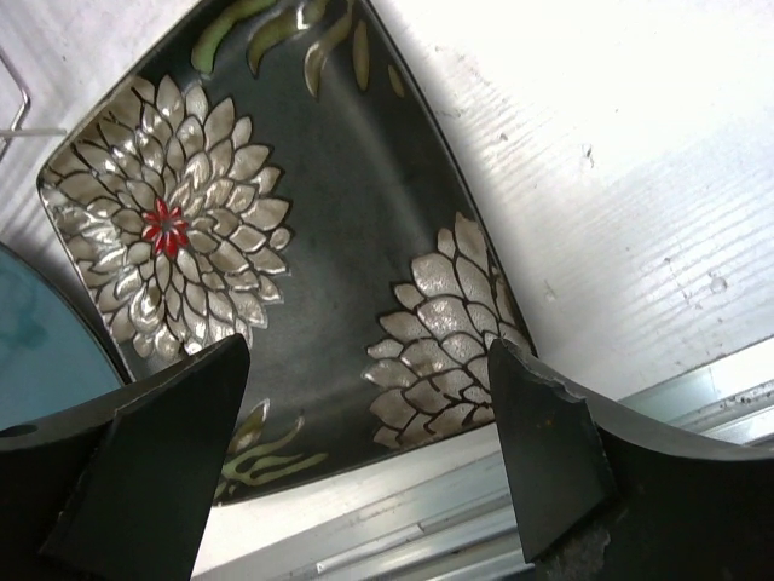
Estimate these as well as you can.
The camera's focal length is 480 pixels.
1. Side of the black floral plate at (261, 188) with respect to the end effector: left or right?
left
2. Robot self-check: advance 21 centimetres in gripper direction; still short of the black floral plate at (261, 188)?
no
